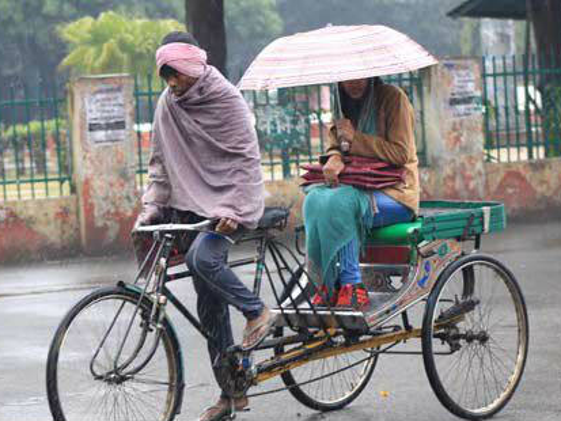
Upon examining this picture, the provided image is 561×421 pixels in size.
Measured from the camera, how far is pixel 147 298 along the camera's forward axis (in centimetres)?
558

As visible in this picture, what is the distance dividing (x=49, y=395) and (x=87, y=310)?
0.35 meters

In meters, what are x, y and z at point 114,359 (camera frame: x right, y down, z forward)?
(-0.63, 0.56, 5.45)

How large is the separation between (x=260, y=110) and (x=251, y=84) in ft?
27.3

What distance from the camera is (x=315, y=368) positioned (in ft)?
21.2

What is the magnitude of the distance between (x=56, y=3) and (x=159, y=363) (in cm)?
6096

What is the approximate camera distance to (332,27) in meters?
6.35

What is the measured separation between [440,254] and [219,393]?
1.33m

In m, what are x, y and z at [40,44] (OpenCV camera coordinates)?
(-11.06, -7.66, 66.10)

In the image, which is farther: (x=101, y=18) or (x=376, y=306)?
(x=101, y=18)

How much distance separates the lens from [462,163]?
15256 mm

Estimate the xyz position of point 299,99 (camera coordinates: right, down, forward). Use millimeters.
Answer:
(195, -1136, 14770)

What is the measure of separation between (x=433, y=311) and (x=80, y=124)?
7913mm

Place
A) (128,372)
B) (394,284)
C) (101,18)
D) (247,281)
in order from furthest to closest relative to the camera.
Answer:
1. (101,18)
2. (247,281)
3. (394,284)
4. (128,372)

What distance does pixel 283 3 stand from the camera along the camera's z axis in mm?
79261

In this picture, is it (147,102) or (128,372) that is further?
(147,102)

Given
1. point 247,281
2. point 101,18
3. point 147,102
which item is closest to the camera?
point 247,281

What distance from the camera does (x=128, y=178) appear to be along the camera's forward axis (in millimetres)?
13738

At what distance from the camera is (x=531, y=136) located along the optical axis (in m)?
15.9

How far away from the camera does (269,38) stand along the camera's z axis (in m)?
73.9

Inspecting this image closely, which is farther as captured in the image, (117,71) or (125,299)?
(117,71)

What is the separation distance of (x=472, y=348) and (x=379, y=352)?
0.55 meters

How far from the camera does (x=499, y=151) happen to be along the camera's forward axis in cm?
1580
